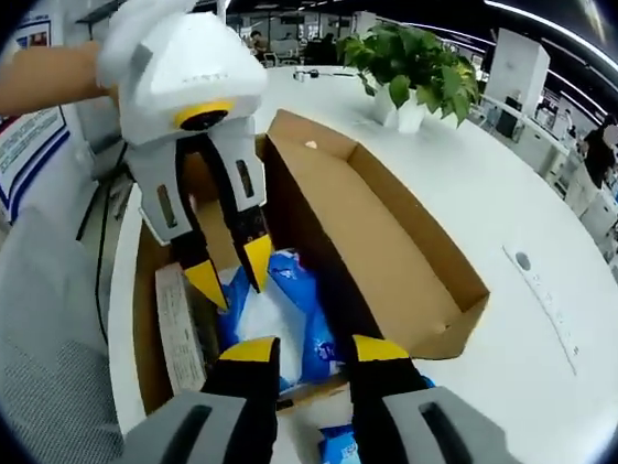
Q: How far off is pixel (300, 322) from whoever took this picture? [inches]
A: 6.4 in.
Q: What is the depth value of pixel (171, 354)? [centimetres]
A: 12.6 cm.
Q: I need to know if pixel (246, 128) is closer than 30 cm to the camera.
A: Yes.
